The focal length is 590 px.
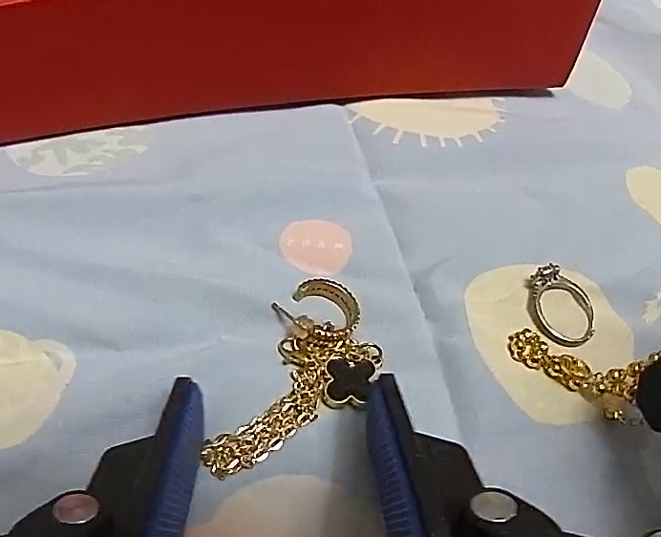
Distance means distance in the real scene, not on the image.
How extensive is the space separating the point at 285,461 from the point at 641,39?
28.3cm

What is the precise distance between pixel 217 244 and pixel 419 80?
0.096 meters

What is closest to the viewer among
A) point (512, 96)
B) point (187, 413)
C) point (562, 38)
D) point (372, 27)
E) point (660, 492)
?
point (187, 413)

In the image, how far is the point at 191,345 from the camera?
134 mm

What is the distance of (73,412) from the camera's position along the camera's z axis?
0.119 metres

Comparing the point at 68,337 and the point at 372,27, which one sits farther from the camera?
the point at 372,27

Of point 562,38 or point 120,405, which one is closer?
point 120,405

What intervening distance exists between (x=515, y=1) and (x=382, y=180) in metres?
0.078

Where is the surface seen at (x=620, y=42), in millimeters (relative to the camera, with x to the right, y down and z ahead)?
(154, -116, 268)

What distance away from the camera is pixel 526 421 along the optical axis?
0.445ft

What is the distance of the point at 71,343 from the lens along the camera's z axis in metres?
0.129

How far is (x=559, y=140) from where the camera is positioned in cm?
20.7

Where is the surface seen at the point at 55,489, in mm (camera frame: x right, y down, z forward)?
(-56, 46, 107)

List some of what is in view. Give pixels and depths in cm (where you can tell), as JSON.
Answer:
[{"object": "silver ring", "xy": [559, 310]}, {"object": "black clover charm", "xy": [349, 382], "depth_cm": 13.4}, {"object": "red tray", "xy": [240, 66], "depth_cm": 17.1}, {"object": "gold hoop earring", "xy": [329, 300]}]

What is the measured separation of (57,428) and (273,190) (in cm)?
8.8

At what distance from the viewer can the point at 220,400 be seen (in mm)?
127

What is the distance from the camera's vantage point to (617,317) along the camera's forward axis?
160 mm

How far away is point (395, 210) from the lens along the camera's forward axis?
17.1 cm
